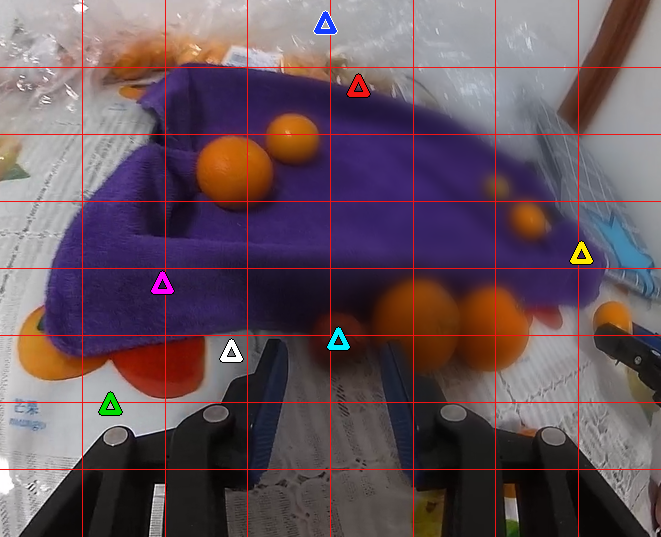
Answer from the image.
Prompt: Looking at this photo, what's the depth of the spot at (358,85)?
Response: Roughly 12.7 in.

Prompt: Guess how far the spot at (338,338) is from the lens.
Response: 5.1 in.

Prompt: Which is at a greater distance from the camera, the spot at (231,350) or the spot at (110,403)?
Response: The spot at (231,350) is the more distant one.

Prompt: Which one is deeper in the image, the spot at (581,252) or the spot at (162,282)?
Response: Farther: the spot at (581,252)

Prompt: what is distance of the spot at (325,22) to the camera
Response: It's 12.5 in away.

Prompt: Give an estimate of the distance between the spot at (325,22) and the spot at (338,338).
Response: It comes to 14.3 in.

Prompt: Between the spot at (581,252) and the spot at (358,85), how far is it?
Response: The distance is about 10.8 in.

